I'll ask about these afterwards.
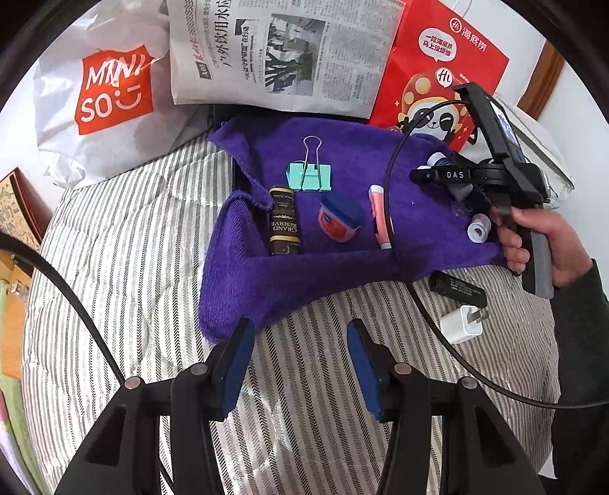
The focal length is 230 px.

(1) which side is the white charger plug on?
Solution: Right
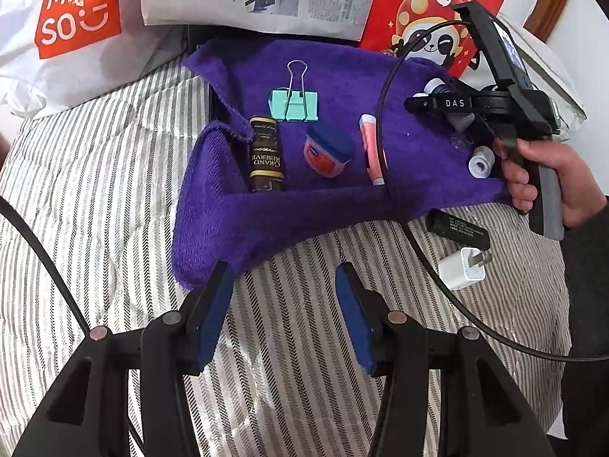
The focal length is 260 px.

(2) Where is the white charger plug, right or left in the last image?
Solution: Right
